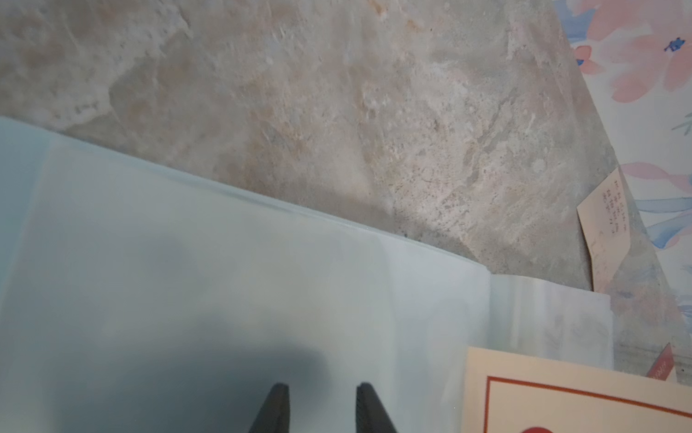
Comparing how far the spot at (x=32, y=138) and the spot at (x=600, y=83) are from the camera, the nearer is the spot at (x=32, y=138).
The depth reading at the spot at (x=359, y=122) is 14 centimeters.
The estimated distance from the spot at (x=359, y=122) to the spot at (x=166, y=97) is 8 centimeters.
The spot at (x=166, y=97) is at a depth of 9 centimeters.
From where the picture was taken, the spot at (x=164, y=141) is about 9 centimeters away.
